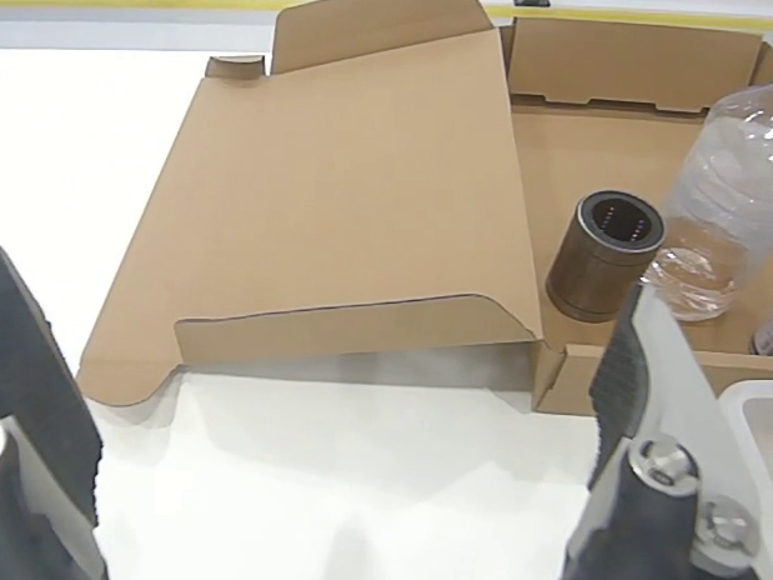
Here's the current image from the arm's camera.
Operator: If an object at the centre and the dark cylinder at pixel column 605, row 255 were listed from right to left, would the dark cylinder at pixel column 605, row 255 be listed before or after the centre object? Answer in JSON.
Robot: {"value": "before"}
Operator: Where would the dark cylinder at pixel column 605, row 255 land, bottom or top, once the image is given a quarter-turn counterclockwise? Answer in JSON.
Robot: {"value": "top"}
